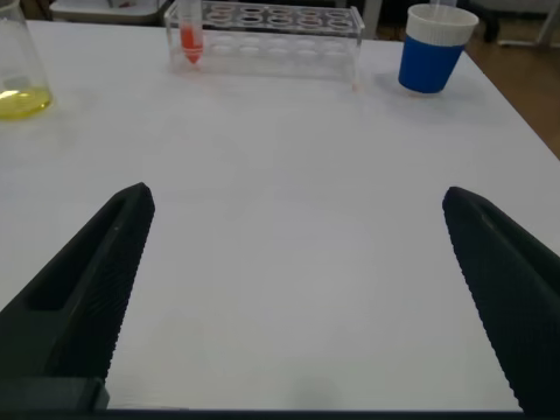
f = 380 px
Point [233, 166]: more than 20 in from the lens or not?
No
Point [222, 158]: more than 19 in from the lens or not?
No
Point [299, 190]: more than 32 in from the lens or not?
No
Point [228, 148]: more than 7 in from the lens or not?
Yes
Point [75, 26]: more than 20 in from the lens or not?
Yes
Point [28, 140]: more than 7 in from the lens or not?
Yes
